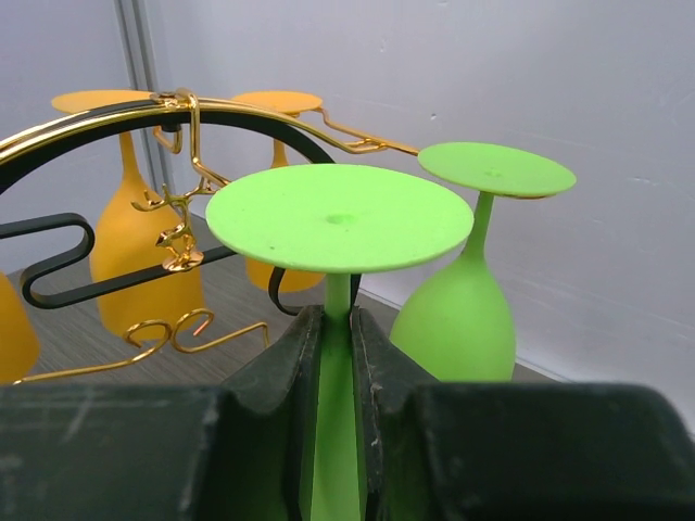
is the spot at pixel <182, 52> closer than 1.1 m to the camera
Yep

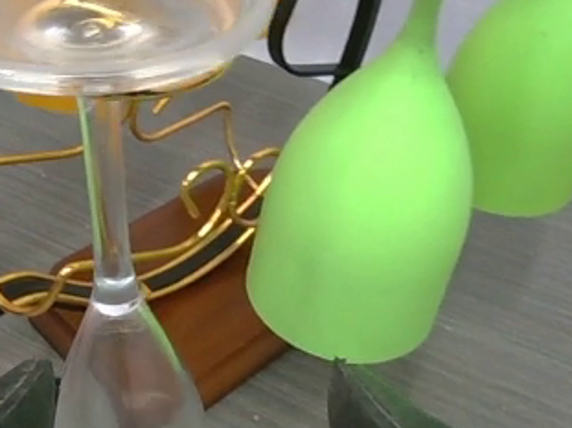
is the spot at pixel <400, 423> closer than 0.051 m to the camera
Nope

